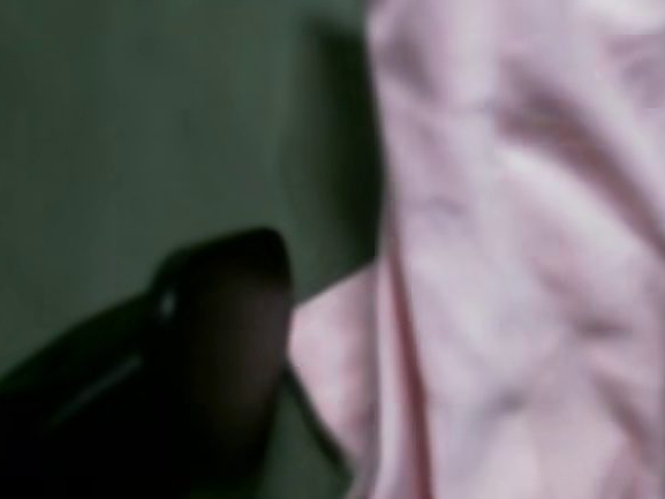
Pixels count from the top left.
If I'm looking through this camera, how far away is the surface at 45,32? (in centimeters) 12.6 centimeters.
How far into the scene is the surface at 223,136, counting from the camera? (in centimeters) 12.8 centimeters.
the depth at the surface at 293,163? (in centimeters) 12.8 centimeters.
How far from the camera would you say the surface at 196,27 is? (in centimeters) 12.8 centimeters.
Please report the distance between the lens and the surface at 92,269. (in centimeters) 12.6 centimeters.
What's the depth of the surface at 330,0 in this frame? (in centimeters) 13.0 centimeters.
